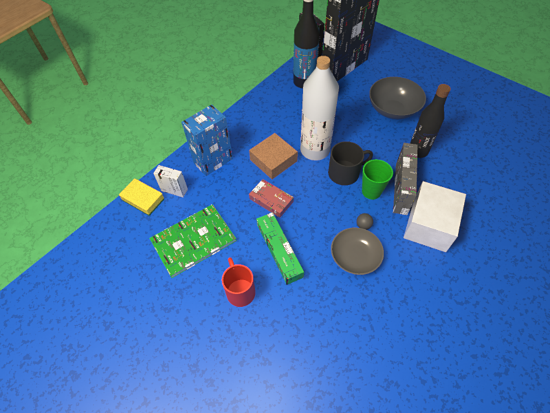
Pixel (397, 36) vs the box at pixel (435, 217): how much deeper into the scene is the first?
0.51 m
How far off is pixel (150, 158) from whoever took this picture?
2.04 m
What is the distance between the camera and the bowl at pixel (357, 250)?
1.02 m
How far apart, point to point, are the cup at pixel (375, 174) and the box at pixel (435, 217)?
0.20 m
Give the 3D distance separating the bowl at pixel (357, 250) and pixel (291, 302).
0.21 m
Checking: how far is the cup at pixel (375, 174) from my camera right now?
1.10 m
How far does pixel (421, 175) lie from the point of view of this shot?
1.15 m
